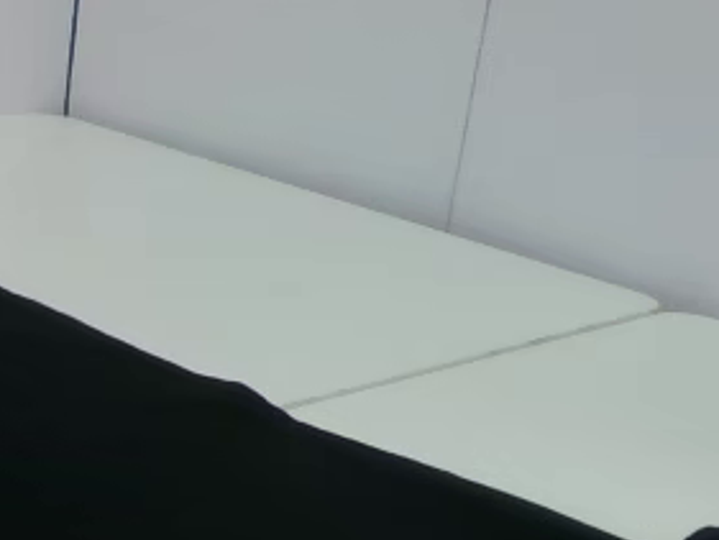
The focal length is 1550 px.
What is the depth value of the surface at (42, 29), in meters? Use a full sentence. In this image, the depth of the surface at (42, 29) is roughly 1.254 metres.
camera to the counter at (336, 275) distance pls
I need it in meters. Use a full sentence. The counter at (336, 275) appears at a camera distance of 0.938 metres.
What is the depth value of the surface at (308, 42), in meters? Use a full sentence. From where the picture was taken, the surface at (308, 42) is about 1.158 metres away.
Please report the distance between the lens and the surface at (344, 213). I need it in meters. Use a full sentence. From the lens, the surface at (344, 213) is about 1.105 metres away.
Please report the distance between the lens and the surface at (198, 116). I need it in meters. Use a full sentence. The depth of the surface at (198, 116) is 1.221 metres.
